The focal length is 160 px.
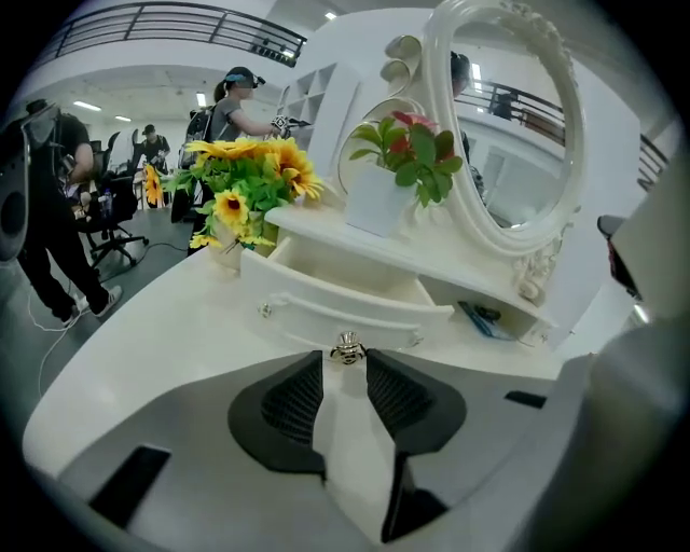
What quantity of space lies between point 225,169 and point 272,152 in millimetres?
54

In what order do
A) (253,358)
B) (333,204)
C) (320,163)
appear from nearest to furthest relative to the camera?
(253,358), (333,204), (320,163)

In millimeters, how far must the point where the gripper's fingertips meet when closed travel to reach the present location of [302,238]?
108

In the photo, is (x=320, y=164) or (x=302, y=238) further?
(x=320, y=164)

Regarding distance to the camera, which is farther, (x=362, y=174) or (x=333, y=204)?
(x=333, y=204)

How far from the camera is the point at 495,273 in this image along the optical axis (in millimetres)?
300

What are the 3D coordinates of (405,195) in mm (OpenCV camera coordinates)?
(64, -80, 152)

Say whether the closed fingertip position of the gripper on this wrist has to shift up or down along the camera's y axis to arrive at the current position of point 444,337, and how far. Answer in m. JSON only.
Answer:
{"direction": "down", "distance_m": 0.047}

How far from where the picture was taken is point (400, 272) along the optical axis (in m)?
0.171

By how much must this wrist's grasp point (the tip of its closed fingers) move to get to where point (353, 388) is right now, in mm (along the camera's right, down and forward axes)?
(0, 44, 10)

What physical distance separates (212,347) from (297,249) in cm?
11.9

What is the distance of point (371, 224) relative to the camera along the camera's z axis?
17.8cm

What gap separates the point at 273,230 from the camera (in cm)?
16.1

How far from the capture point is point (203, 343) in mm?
107

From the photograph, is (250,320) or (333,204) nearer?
(250,320)

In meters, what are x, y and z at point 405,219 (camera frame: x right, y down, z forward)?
(0.104, -0.091, 0.256)

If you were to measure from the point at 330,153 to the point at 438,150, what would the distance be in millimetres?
1390

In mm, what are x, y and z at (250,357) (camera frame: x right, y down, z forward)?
(-78, 70, 116)

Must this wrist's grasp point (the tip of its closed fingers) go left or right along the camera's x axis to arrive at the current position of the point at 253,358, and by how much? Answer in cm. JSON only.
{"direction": "left", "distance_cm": 8.3}

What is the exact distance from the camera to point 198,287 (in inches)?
5.89

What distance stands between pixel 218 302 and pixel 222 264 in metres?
0.066

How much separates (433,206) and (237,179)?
28.7 centimetres

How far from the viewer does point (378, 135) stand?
155 millimetres

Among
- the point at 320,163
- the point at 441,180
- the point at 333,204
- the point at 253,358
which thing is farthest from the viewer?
the point at 320,163

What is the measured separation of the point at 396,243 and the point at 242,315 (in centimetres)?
18.7

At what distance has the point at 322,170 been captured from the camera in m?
1.244

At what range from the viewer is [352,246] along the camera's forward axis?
0.143m
